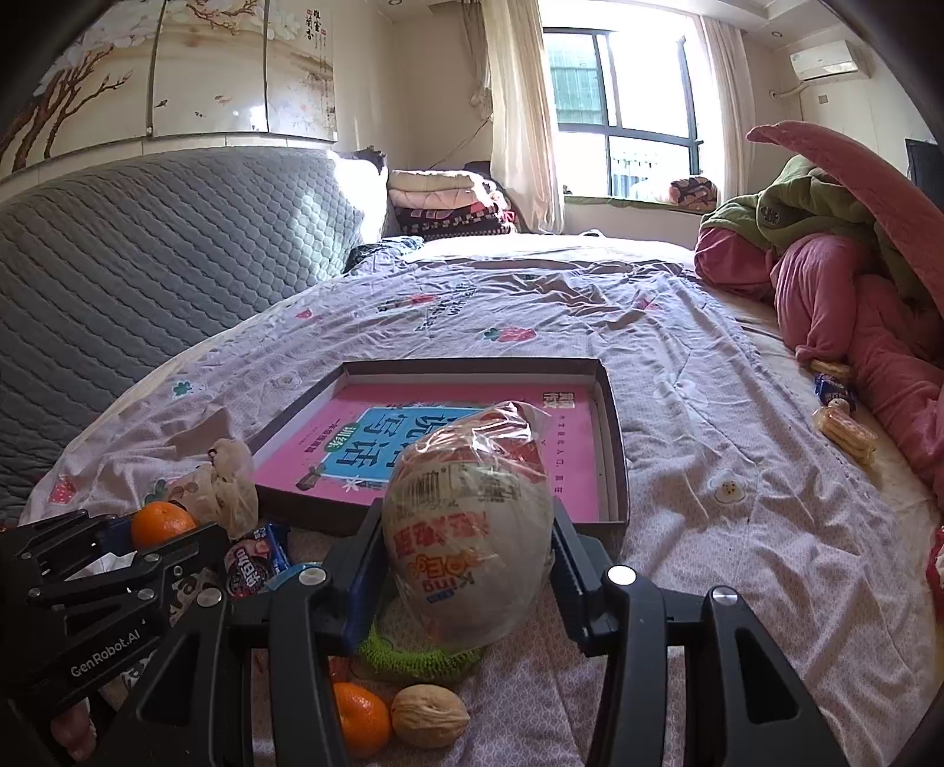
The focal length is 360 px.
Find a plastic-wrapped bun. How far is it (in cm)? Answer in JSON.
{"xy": [469, 525], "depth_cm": 8.1}
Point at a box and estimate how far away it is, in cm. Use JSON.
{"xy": [617, 437], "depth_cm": 24.0}
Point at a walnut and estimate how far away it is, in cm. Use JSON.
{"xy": [429, 715], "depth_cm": 11.2}
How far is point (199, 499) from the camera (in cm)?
16.9
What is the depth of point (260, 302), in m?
0.90
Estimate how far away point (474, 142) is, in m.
2.16
